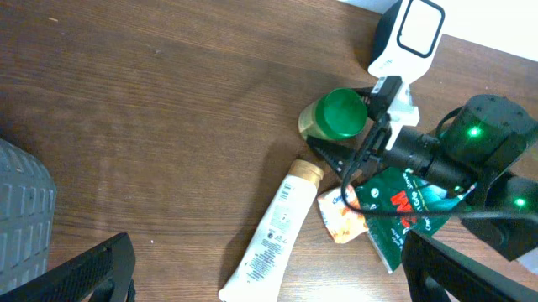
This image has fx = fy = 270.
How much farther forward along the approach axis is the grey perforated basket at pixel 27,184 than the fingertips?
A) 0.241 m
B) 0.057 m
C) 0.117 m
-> C
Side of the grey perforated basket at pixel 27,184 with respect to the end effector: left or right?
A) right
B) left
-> B
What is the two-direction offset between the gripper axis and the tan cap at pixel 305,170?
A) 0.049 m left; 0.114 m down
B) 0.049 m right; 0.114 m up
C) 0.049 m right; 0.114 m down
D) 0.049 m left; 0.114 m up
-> C
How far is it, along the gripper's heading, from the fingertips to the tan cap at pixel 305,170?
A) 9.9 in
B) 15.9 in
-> A
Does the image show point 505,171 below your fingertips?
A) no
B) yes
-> A
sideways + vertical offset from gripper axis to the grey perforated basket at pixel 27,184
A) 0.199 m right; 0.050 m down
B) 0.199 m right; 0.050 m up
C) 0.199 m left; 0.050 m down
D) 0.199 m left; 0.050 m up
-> C
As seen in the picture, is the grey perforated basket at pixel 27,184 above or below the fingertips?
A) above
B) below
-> A
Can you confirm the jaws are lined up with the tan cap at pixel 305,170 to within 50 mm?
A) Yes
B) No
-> B
